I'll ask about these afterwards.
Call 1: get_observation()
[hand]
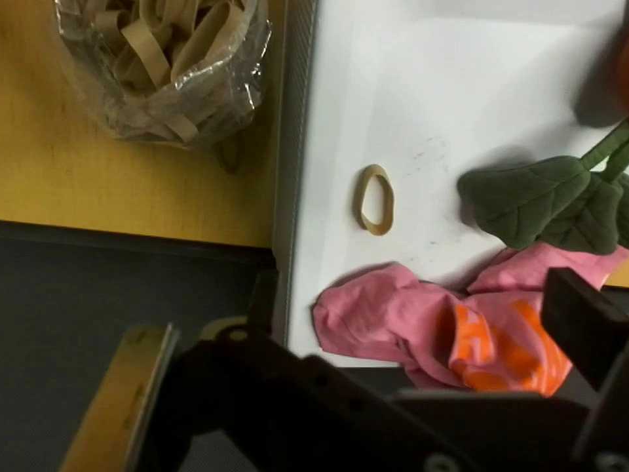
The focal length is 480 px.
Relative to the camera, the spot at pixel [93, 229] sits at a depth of 536 mm.
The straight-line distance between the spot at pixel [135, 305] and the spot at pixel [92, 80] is 274 mm.
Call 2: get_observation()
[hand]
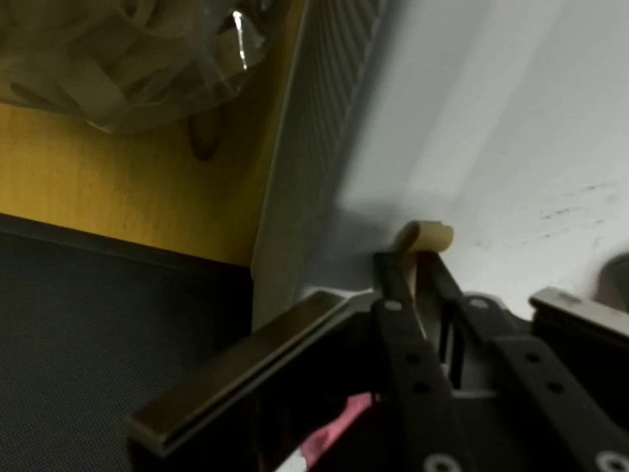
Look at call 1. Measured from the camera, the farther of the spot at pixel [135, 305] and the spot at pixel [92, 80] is the spot at pixel [135, 305].
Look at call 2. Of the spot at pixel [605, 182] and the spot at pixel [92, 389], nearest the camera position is the spot at pixel [605, 182].
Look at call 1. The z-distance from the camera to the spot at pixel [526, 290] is 337 mm.
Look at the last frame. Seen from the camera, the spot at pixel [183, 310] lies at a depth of 379 mm.
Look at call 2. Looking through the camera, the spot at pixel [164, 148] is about 329 mm away.
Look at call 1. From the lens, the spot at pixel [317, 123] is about 298 mm away.
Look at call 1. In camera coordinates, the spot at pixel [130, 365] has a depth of 102 mm.
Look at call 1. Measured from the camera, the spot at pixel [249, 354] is 105 mm away.
